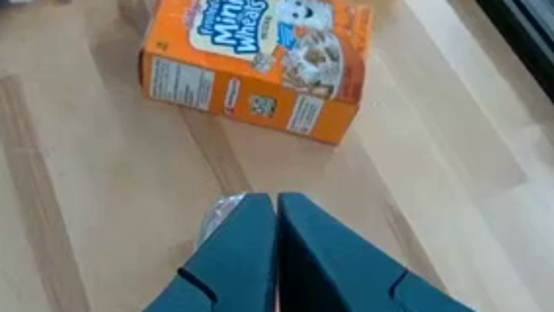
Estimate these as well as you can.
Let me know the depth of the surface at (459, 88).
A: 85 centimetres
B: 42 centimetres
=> B
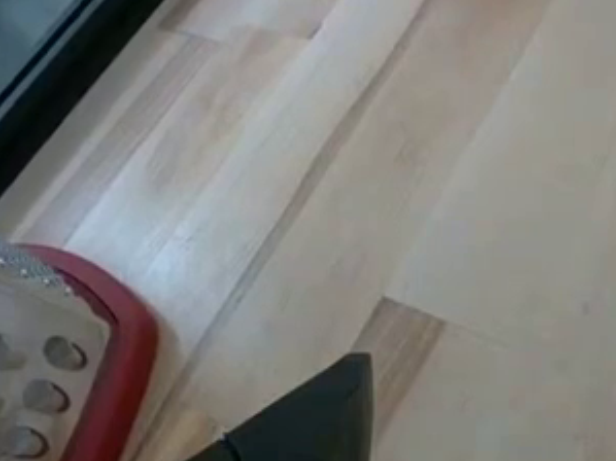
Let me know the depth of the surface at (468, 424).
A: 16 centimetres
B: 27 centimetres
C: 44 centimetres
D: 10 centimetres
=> A
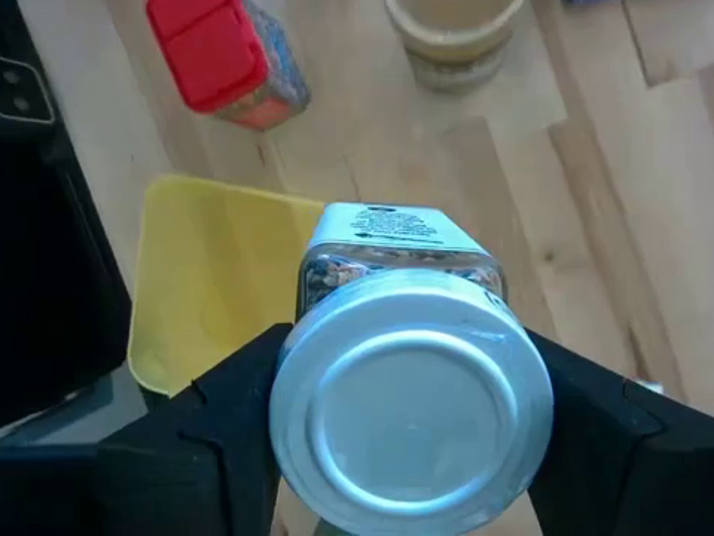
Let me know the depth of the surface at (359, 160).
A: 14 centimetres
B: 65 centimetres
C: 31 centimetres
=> C
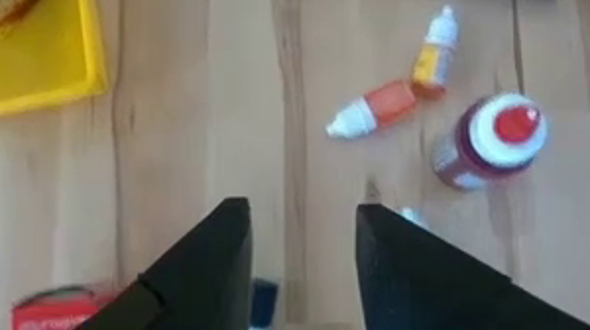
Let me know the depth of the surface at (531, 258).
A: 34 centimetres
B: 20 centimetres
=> A
